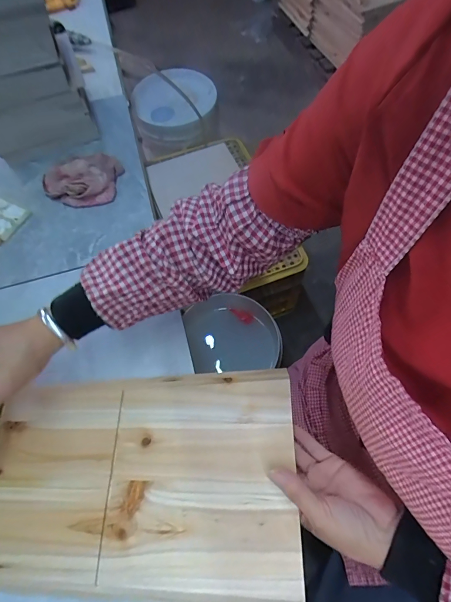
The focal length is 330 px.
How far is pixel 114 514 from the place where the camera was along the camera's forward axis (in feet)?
1.184

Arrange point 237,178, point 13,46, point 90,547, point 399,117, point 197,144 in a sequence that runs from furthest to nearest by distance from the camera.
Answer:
point 197,144, point 13,46, point 90,547, point 237,178, point 399,117

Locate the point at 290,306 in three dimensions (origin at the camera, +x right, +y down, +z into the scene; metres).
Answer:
(0.231, 0.019, 1.178)

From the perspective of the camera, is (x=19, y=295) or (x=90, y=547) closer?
(x=90, y=547)

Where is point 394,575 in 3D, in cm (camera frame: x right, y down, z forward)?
(15.0, 24.2, 29.8)

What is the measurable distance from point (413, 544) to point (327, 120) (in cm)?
35.9

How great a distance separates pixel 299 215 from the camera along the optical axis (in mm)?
286

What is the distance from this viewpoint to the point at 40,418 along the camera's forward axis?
40.6 centimetres

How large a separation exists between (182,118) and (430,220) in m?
1.109

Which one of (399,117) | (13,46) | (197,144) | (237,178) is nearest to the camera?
(399,117)

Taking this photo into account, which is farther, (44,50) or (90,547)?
(44,50)

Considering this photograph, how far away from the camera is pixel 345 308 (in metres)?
0.279

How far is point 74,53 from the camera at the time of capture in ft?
2.533

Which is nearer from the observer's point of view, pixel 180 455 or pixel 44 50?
pixel 180 455

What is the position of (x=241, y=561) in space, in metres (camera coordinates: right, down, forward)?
(0.016, 0.255, 0.336)

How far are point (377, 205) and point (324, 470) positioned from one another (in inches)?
11.77

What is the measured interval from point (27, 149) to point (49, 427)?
19.27 inches

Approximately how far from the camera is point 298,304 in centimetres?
118.4

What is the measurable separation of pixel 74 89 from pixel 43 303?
0.362 meters

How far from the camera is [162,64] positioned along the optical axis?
2.026 meters

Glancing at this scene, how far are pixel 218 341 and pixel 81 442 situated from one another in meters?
0.487

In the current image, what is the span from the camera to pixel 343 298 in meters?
0.283

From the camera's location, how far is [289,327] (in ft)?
3.805
